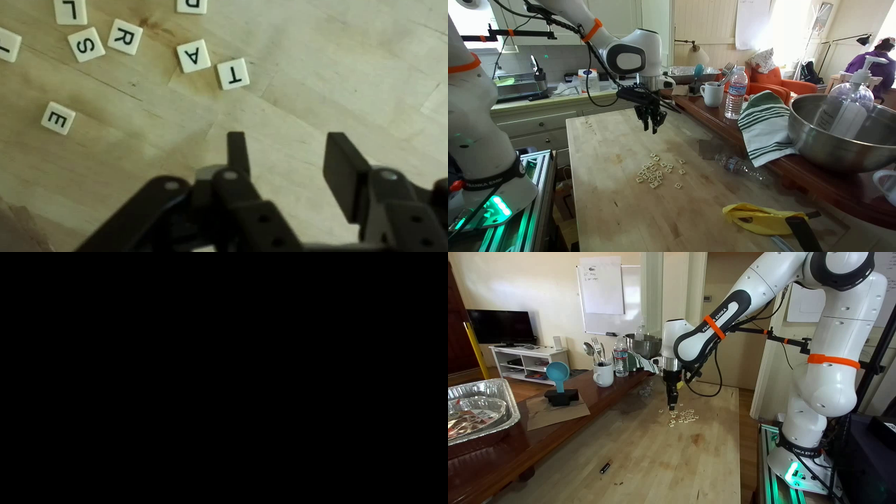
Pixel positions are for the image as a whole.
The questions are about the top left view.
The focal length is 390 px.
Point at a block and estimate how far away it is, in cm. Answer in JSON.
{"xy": [193, 56], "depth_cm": 25.6}
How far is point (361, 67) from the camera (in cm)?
26.5
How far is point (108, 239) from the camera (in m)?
0.10
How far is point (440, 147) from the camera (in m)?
0.29
